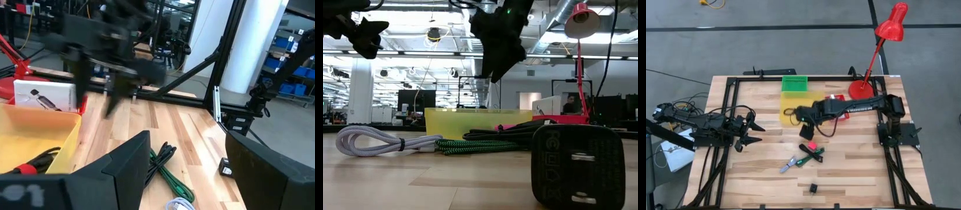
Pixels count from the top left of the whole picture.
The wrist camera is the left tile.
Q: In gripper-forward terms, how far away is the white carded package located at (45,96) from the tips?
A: 30.4 cm
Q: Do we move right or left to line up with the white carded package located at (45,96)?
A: left
